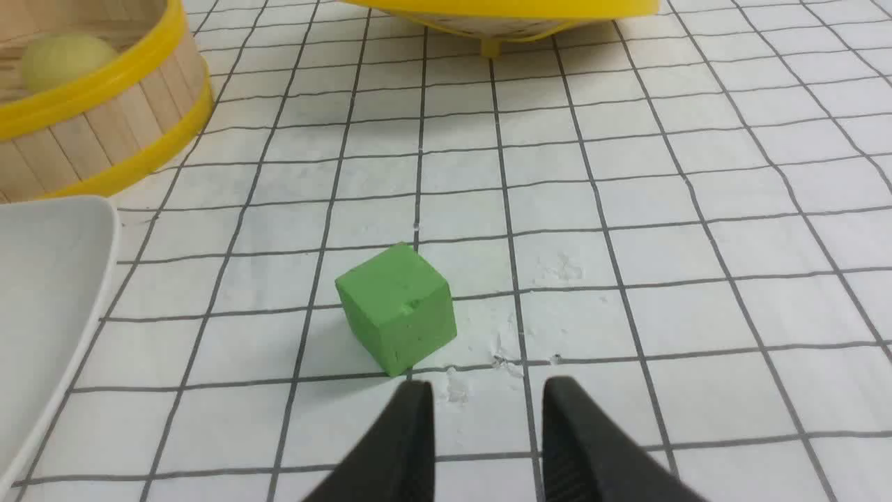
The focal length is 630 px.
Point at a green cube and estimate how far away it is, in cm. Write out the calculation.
Position in the image: (398, 306)
Edge pixels: (367, 260), (432, 354)
Apparent size = sqrt((432 - 367)**2 + (354 - 260)**2) = 114 px
Physical size ~ 4.5 cm
Depth = focal length * physical size / apparent size = 630 * 4.5 / 114 = 24.9 cm
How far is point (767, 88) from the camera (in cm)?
36.9
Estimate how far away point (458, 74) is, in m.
0.41
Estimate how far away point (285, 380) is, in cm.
25.0
